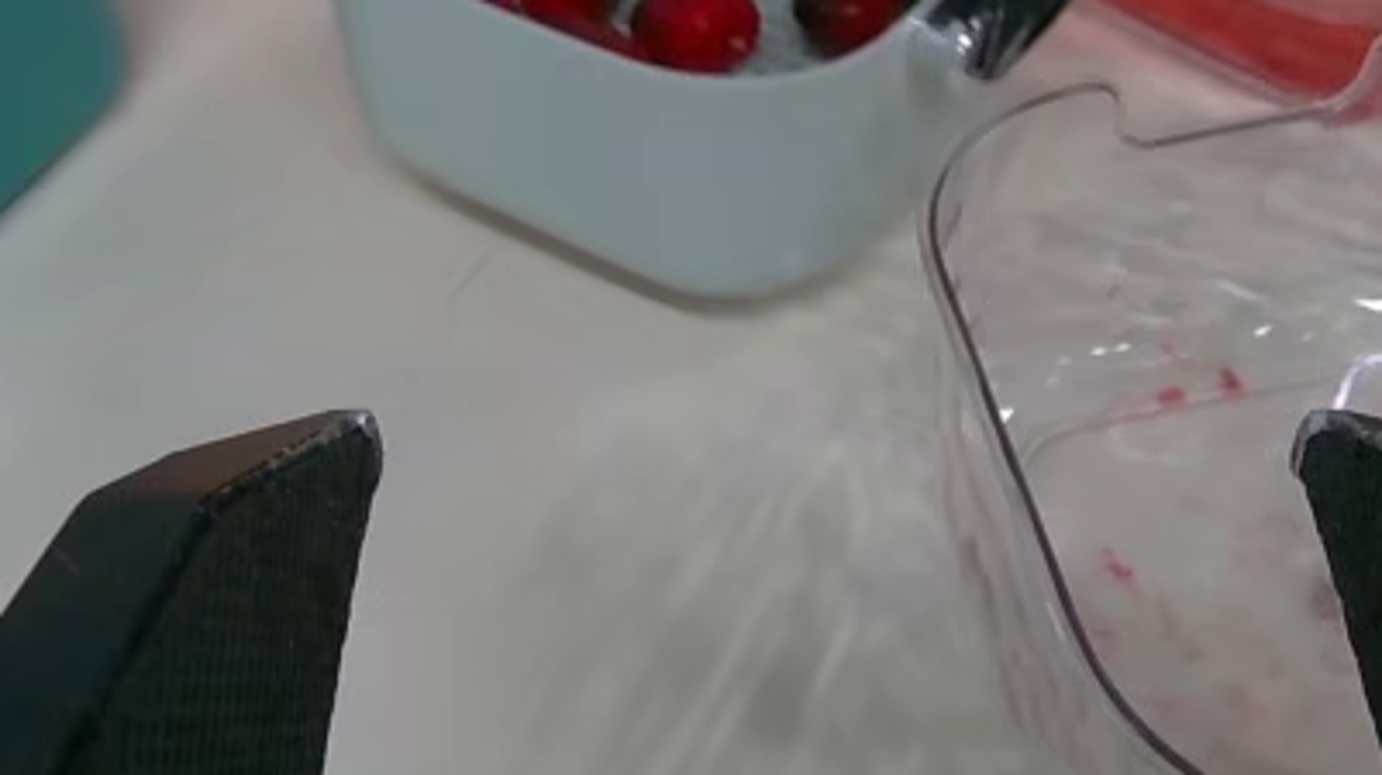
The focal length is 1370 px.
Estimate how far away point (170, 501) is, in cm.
7.4
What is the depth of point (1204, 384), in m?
0.304
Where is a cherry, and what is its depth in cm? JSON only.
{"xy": [694, 25], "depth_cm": 35.7}
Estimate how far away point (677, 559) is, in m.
0.282
